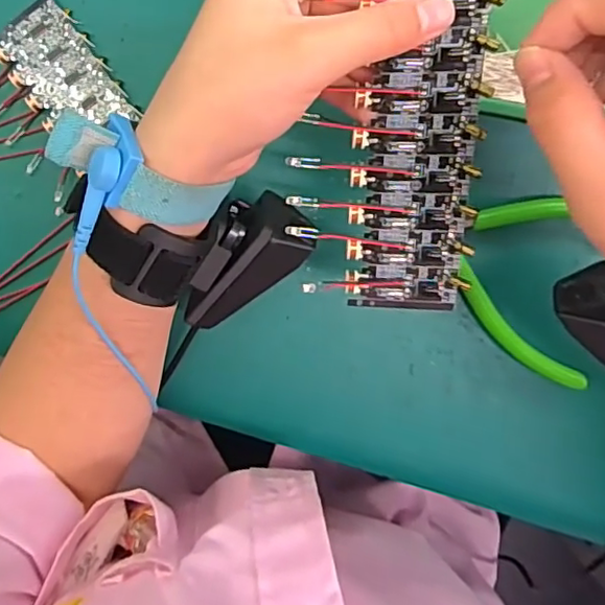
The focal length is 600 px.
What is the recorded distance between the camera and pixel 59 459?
0.269 meters

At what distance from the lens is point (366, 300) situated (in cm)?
26.9

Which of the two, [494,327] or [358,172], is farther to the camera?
[494,327]

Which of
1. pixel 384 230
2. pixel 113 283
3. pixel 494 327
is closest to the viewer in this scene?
pixel 113 283

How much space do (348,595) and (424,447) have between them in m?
0.108

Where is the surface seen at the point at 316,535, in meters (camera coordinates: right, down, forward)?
(0.000, 0.084, 0.259)

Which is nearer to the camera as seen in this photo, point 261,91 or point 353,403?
point 261,91

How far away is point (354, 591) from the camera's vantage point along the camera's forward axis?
0.272m

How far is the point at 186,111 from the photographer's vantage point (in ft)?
0.619

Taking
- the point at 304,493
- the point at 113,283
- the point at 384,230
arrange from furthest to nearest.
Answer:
the point at 304,493
the point at 384,230
the point at 113,283

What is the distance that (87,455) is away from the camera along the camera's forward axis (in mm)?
274

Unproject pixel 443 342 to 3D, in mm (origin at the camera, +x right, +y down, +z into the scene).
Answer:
(66, 15, 343)

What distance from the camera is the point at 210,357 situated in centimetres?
32.5

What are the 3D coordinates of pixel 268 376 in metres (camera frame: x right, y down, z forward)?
(-0.022, 0.036, 0.339)

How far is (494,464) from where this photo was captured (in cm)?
36.2

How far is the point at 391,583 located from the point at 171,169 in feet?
0.630

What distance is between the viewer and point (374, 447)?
14.11 inches

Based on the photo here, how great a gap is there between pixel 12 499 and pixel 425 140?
8.75 inches

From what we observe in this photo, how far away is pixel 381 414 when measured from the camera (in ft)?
1.157

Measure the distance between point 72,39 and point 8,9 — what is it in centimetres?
4.4

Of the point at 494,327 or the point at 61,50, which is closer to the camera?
the point at 61,50

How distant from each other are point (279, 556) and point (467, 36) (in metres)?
0.201

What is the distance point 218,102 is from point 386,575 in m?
0.209
